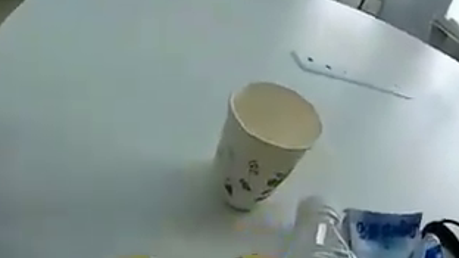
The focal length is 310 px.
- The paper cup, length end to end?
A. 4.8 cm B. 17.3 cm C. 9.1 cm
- C.
